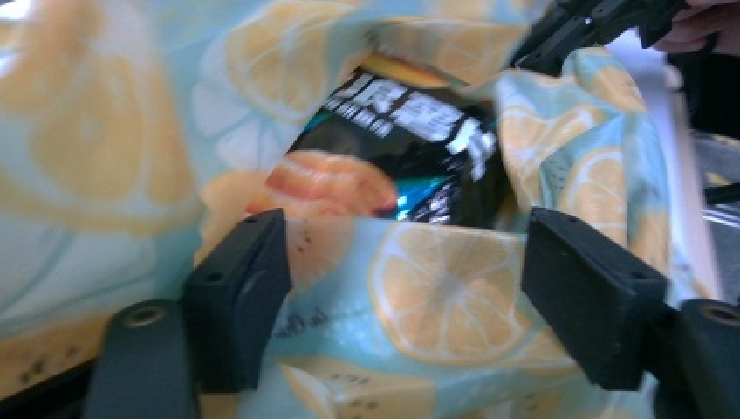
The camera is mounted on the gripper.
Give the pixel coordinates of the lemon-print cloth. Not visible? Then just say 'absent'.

(444, 295)

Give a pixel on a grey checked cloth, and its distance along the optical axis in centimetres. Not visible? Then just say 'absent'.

absent

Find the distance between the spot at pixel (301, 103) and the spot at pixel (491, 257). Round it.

8 centimeters

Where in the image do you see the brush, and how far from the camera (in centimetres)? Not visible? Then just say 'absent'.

absent

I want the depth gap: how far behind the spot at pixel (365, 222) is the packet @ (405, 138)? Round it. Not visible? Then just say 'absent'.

4 centimeters

